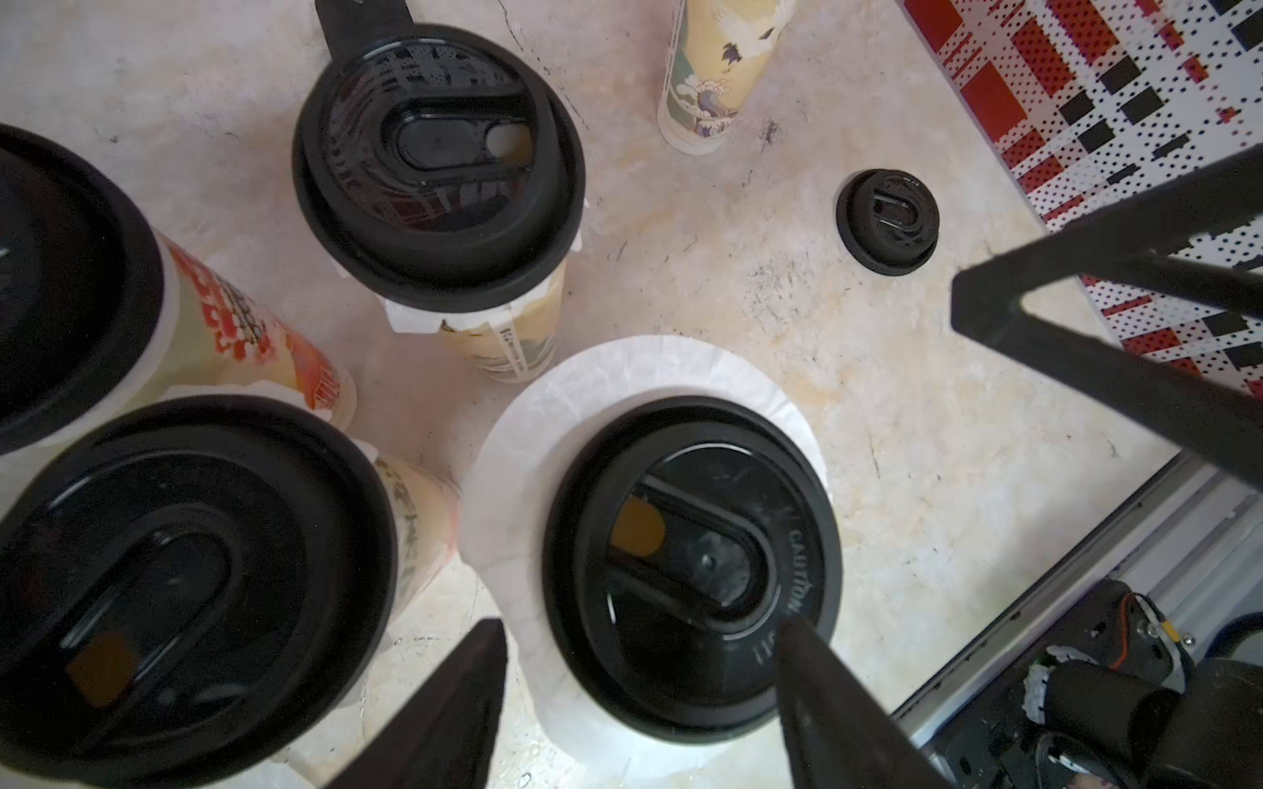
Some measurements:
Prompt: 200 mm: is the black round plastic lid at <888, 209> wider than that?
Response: No.

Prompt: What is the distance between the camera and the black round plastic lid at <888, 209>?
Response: Roughly 365 mm.

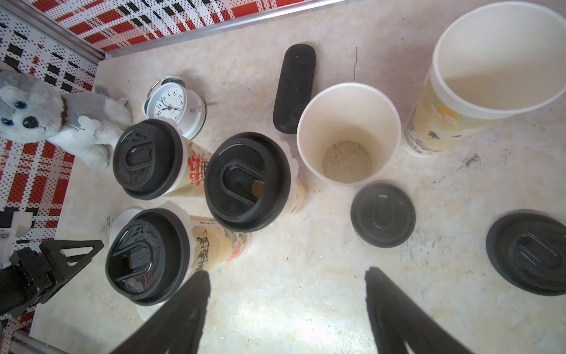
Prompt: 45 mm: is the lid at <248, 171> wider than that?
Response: Yes.

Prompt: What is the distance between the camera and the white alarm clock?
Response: Roughly 424 mm.

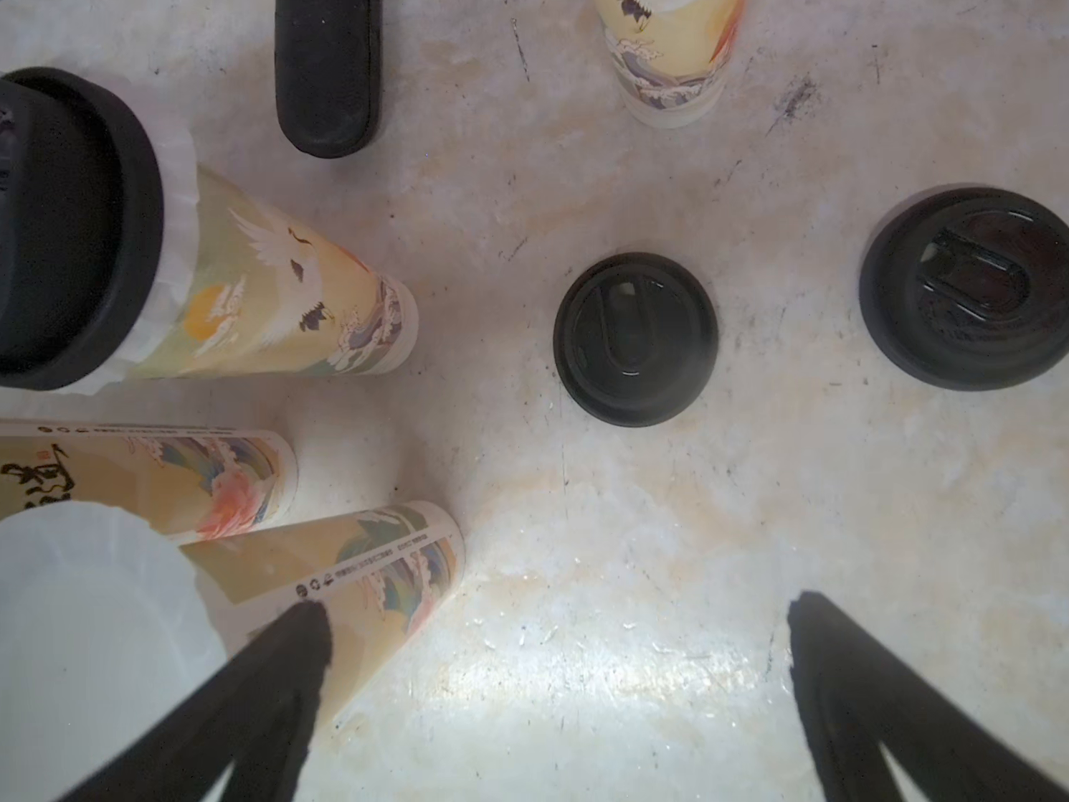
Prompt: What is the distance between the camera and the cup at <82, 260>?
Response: Roughly 134 mm.

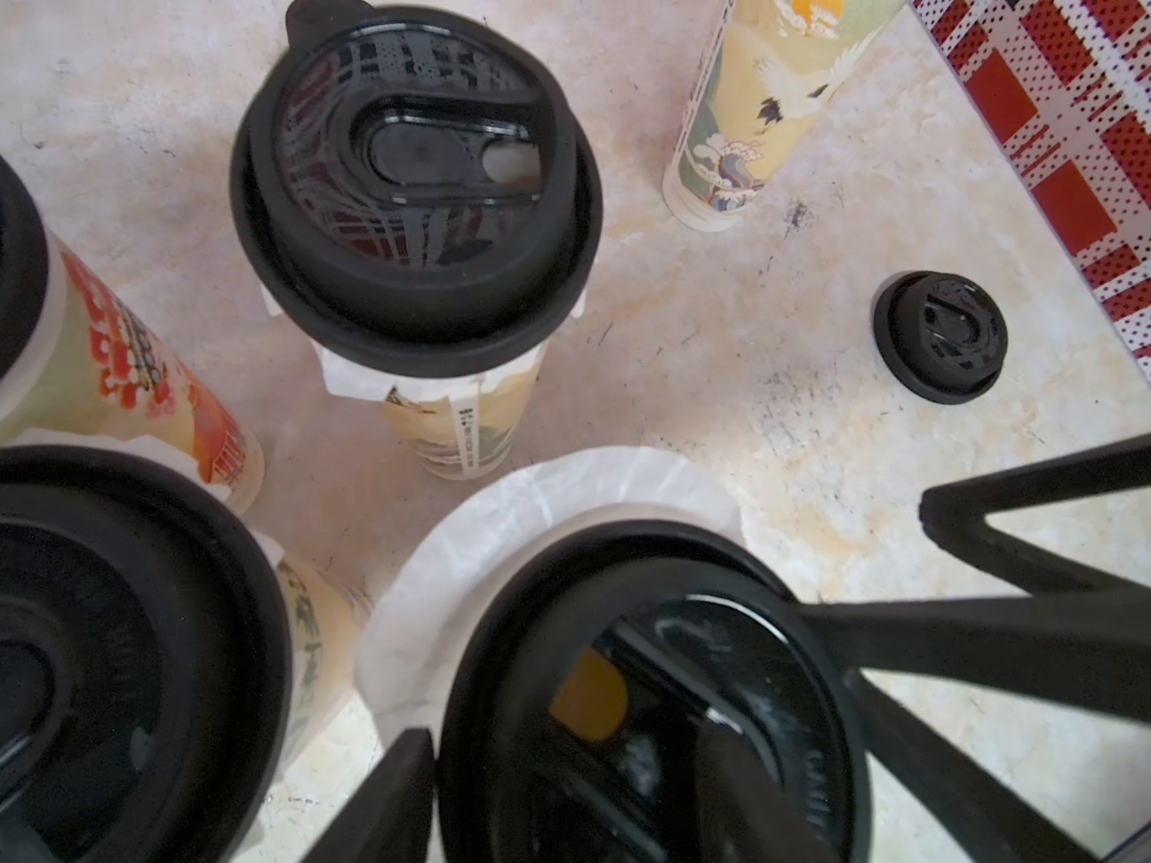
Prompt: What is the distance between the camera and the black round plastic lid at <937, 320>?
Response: Roughly 341 mm.

